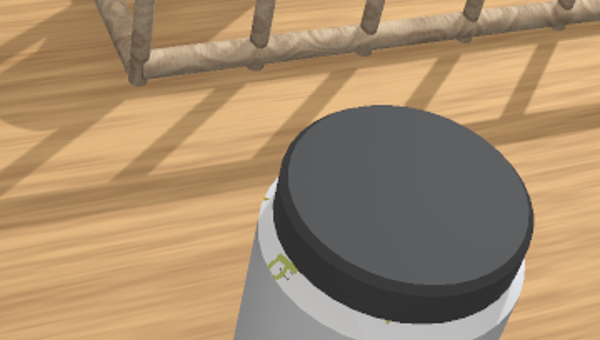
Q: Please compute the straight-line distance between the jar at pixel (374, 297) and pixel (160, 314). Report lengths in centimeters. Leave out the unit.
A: 12.1
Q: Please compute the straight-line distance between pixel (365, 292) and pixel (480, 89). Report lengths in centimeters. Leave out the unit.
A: 22.7
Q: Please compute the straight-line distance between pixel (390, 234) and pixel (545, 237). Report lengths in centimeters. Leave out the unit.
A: 16.4
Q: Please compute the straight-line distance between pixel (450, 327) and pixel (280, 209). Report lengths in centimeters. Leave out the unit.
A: 5.3
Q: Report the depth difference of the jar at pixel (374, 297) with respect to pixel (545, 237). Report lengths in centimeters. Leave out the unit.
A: -15.6
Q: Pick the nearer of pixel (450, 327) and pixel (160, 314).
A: pixel (450, 327)
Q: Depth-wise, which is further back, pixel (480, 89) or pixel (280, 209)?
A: pixel (480, 89)
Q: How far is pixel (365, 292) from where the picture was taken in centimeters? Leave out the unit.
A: 30.8
